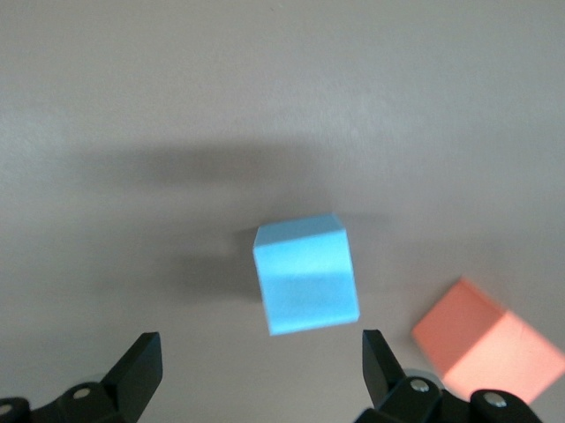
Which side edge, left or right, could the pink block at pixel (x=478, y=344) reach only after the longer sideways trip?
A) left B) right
A

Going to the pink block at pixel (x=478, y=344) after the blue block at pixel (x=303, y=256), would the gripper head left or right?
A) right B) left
A

